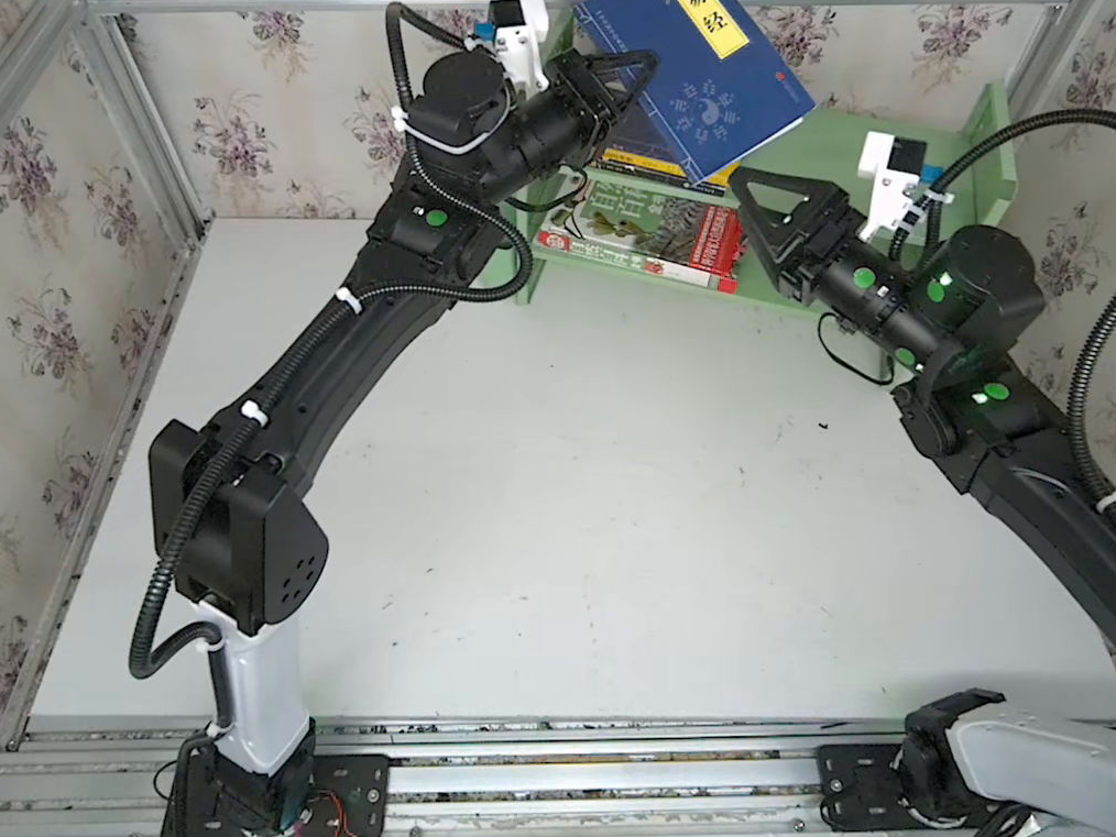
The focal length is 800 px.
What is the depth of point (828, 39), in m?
1.08
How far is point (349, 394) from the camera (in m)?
0.53
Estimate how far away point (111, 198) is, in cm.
107.2
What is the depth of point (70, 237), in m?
0.97
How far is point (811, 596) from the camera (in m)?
0.88
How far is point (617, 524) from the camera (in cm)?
93.1
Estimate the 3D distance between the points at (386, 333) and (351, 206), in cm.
75.0
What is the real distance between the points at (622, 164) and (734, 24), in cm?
22.7
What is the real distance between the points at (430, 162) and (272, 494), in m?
0.26
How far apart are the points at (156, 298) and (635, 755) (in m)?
0.89
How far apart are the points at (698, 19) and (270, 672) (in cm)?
62.2
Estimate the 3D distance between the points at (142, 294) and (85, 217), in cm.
14.7
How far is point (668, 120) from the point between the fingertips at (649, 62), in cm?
5.7
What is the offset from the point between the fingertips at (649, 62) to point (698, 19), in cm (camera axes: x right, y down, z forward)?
4.4, -4.1, 1.2
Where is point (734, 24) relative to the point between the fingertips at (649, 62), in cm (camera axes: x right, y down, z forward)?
7.6, -3.7, 1.3
